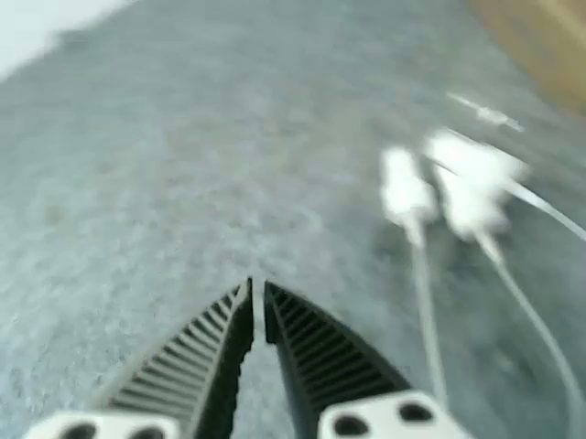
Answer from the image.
sensor-to-white spray tops near x=405, y=187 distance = 21.6cm.
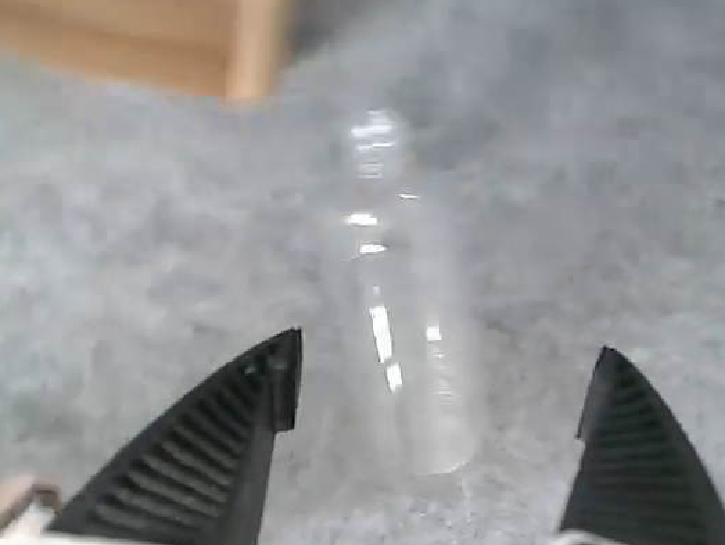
sensor-to-pixel x=359, y=90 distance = 18.7cm.
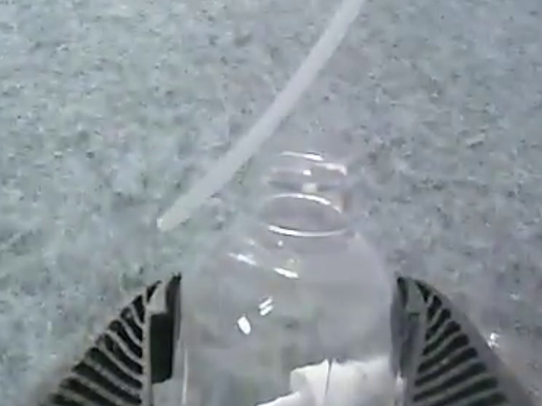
sensor-to-pixel x=30, y=15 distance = 35.8cm.
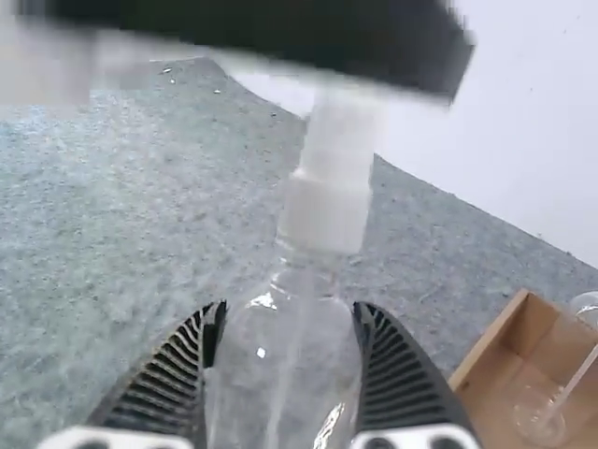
sensor-to-pixel x=531, y=358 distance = 27.0cm.
